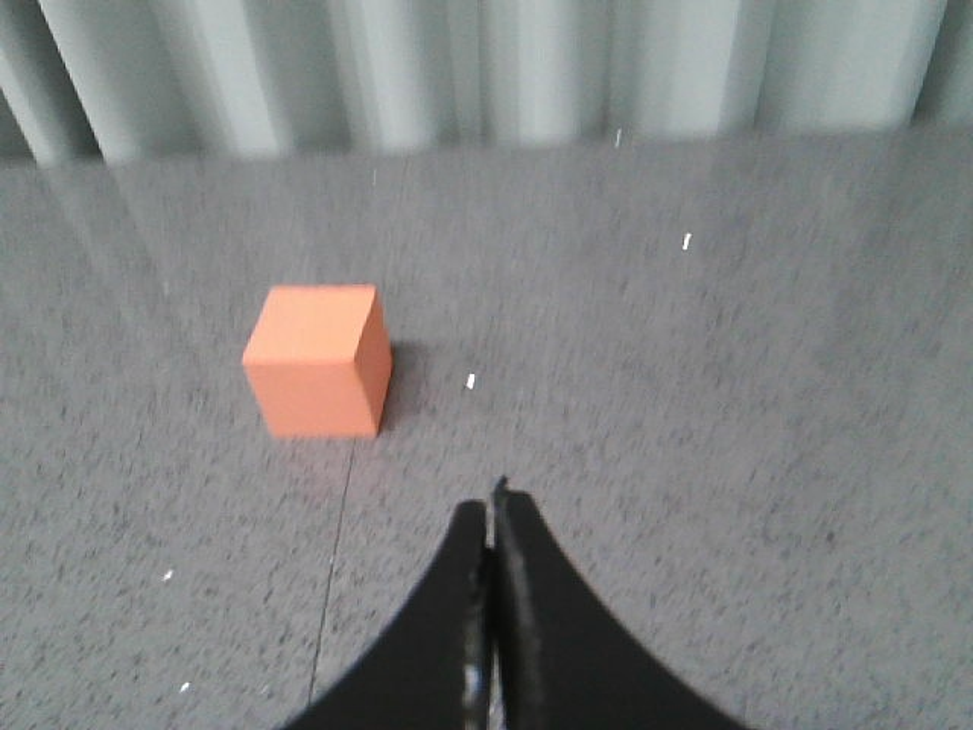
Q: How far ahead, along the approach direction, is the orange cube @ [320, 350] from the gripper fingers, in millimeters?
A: 264
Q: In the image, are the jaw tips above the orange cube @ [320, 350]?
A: no
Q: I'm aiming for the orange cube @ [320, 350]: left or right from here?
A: left
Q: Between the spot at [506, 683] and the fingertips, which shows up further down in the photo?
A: the spot at [506, 683]
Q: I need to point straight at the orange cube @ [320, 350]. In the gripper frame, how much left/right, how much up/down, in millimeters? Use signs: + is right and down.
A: [-89, 66]
